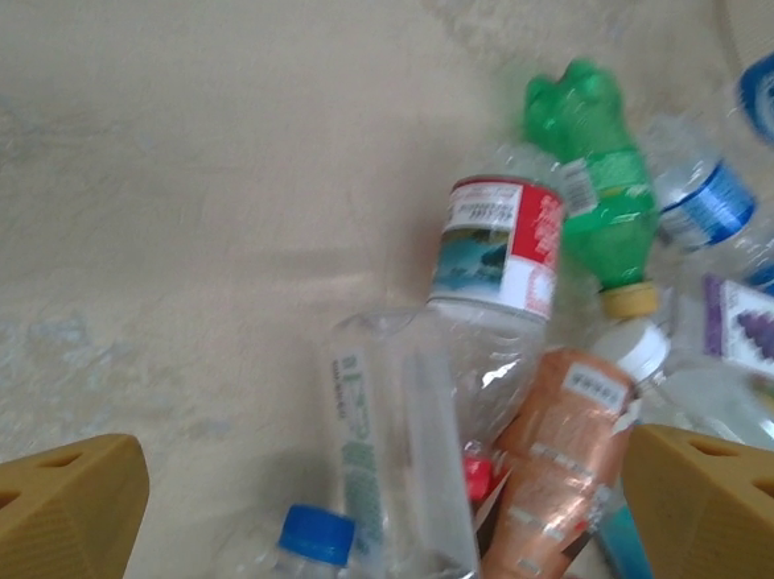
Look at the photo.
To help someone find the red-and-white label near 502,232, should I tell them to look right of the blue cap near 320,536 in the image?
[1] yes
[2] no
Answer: 1
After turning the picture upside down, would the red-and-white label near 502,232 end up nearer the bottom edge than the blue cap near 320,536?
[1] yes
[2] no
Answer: 1
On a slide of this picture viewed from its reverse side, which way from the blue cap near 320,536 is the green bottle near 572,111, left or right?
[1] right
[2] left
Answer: 2
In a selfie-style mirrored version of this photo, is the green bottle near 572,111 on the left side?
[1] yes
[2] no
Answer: 1
